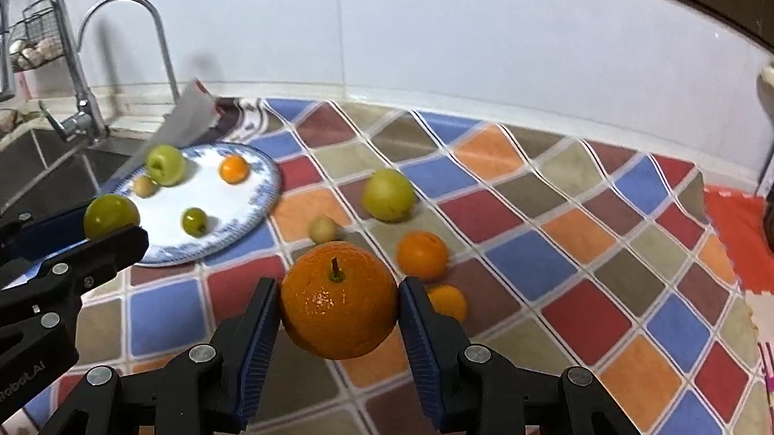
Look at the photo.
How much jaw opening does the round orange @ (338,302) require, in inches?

1.5 inches

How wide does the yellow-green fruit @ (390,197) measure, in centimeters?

4.7 centimeters

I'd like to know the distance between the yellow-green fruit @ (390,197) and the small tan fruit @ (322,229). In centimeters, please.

6.7 centimeters

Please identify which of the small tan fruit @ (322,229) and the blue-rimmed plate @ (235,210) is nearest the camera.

The small tan fruit

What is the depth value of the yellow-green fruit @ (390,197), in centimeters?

31.9 centimeters

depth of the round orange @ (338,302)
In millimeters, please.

103 millimeters

